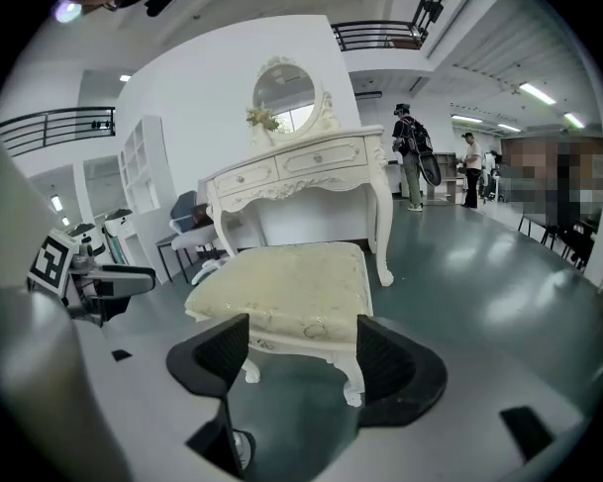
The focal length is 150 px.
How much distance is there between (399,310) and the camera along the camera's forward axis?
55.9 cm

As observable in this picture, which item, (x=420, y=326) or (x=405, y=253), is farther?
(x=405, y=253)

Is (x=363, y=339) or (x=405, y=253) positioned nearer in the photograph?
(x=363, y=339)

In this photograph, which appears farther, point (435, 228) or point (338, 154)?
point (435, 228)

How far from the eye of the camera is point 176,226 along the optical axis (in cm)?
103.9

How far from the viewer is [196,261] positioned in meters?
1.57

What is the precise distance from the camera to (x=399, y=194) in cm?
312.0

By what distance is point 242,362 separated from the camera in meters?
0.07

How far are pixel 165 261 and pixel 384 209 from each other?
6.383 feet

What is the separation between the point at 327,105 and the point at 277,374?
1413 millimetres

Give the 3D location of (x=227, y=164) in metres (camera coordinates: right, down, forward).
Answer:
(-0.627, -0.648, 1.115)

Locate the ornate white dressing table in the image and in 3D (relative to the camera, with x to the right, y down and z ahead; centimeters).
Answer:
(302,166), at (0.4, -32.6, 61.9)

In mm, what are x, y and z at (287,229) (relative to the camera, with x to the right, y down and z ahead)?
(-114, -98, 1227)

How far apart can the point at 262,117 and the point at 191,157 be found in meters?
0.90

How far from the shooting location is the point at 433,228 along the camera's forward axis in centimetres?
121.7

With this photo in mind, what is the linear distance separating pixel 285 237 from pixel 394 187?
320.9 centimetres

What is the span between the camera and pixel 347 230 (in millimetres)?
1104

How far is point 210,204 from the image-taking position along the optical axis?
820 mm
